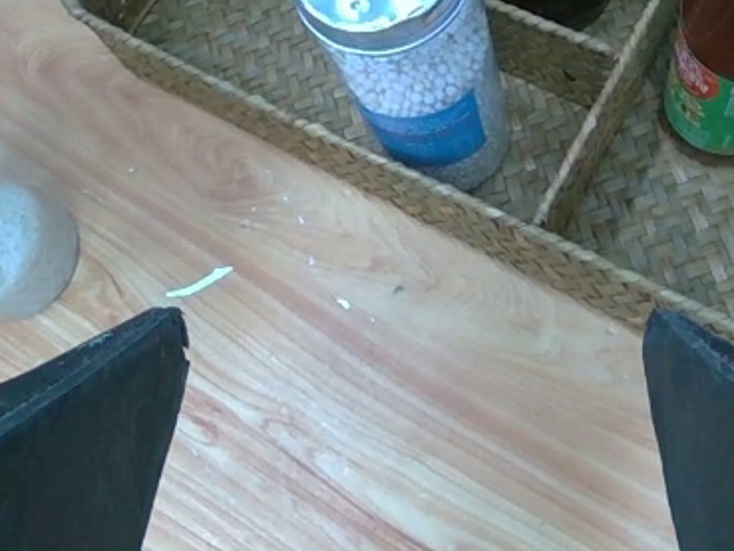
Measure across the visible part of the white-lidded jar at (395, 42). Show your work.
Real size ≈ 5.2 cm
Opposite edges: (337, 67), (483, 5)
Apparent size = √((483 - 337)² + (67 - 5)²) = 159 px
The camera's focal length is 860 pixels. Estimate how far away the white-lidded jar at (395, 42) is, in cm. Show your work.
Distance from the camera = focal length × real size / apparent size = 860 × 5.2 / 159 = 28.1 cm
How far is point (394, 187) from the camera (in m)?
0.361
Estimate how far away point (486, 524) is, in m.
0.351
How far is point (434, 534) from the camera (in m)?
0.353
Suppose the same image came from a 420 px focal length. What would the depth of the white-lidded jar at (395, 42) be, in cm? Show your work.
Distance from the camera = focal length × real size / apparent size = 420 × 5.2 / 159 = 13.7 cm
